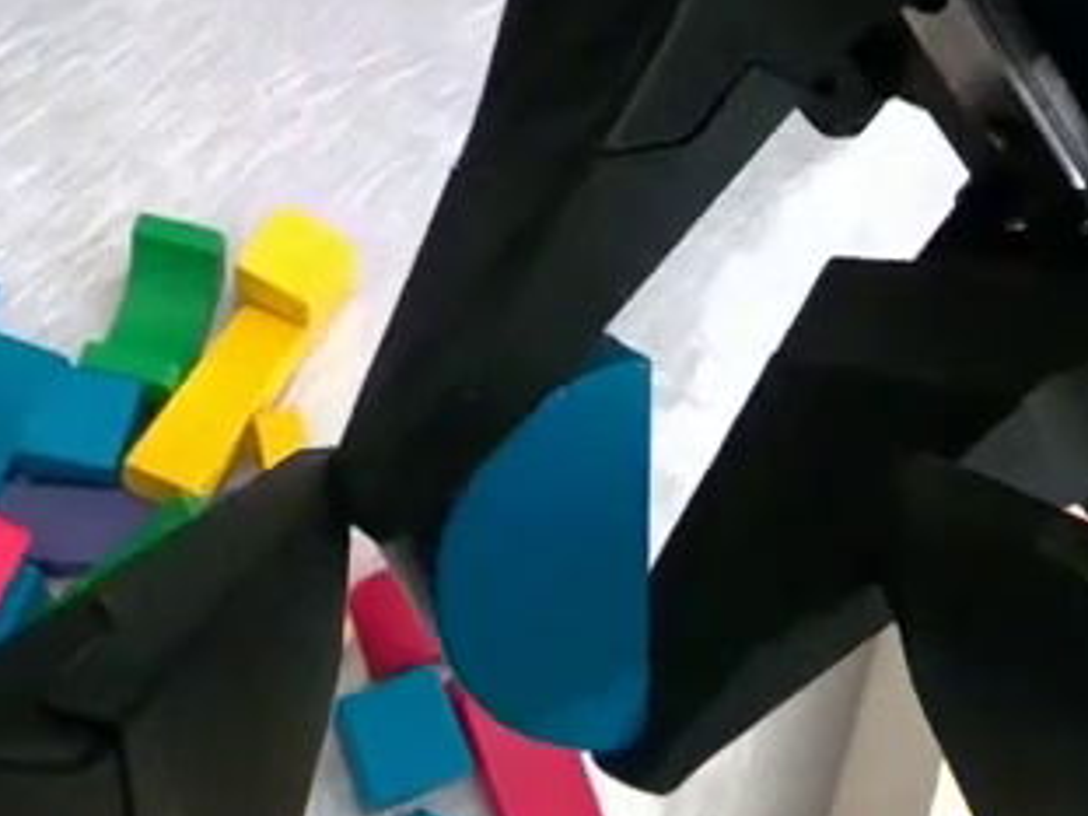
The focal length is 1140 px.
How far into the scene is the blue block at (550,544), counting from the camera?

97 millimetres

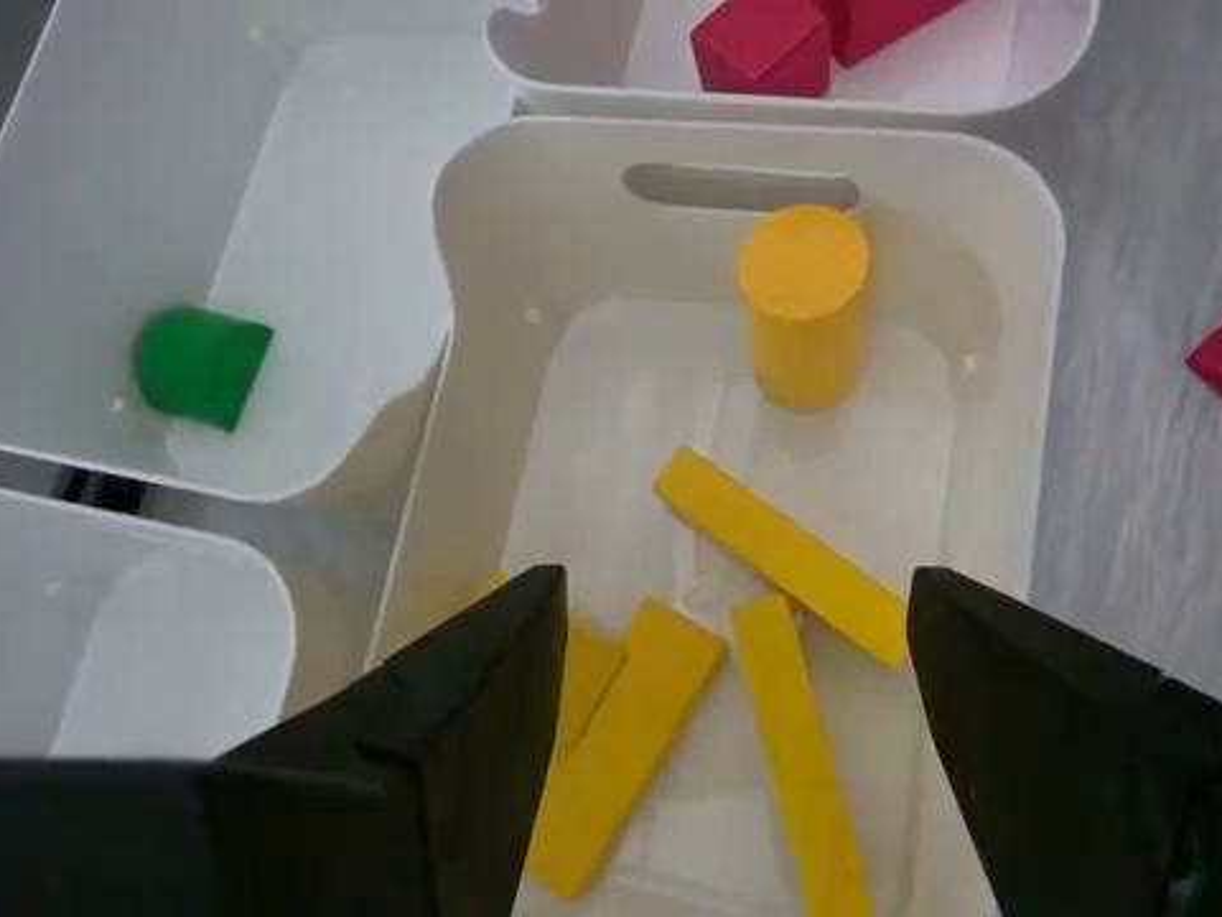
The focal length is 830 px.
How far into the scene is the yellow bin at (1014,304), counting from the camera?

183 millimetres

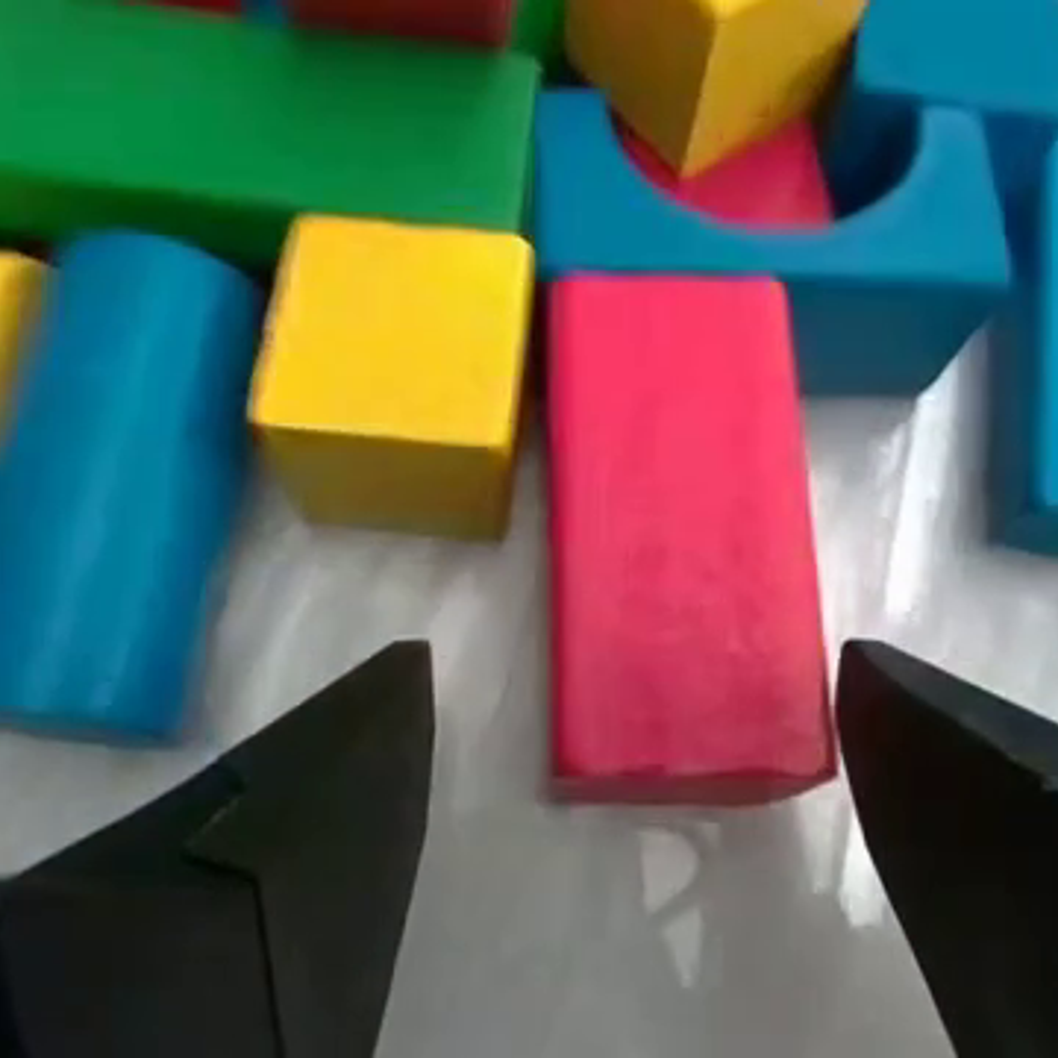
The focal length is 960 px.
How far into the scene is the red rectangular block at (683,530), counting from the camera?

106 millimetres

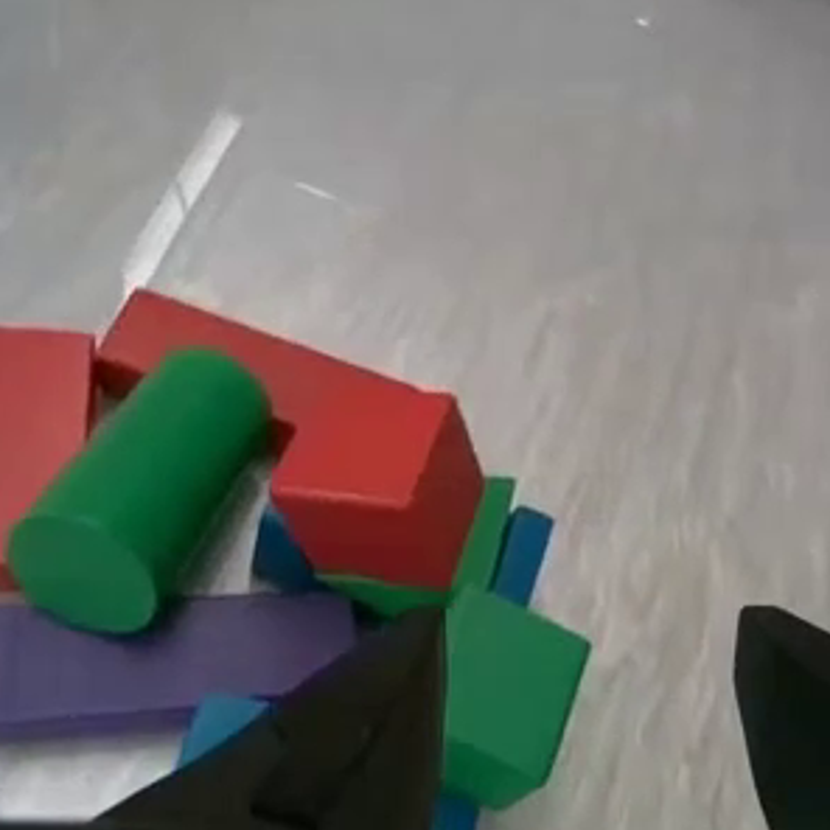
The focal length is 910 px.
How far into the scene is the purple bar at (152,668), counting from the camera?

179 millimetres

